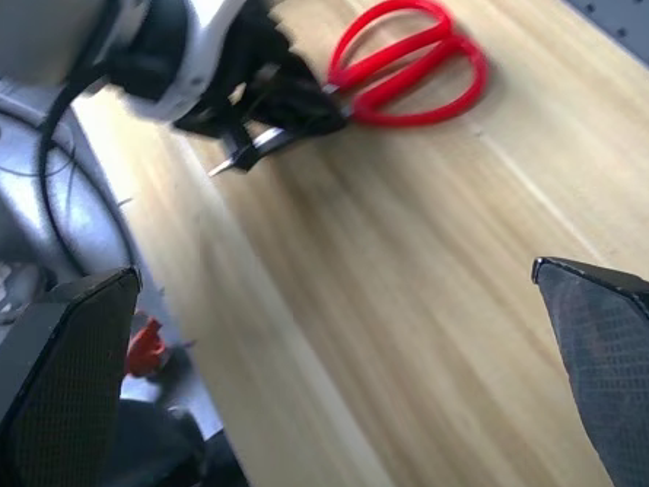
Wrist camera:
The point at <505, 220> is how far from the camera in centimeters?
=> 29.0 centimetres.
What distance separates the point at <339, 317> from the camera in centimeters?
=> Close to 27.9 centimetres.
So how far away from us is the point at <257, 171> in this picture in centimeters?
=> Close to 32.0 centimetres.
camera to the point at <588, 207> distance pls
I need it in centimeters.
=> It's roughly 28.7 centimetres from the lens.
How far are the point at <505, 220> and the point at <547, 247> from each other in centimeters?
=> About 2.3 centimetres apart.
how much further back is the point at <547, 247> compared to the point at <105, 420>
I need it in centimeters.
=> That's about 19.6 centimetres.
Where along the depth axis is the point at <372, 263>, counting from the camera in centimeters?
=> Approximately 28.8 centimetres.
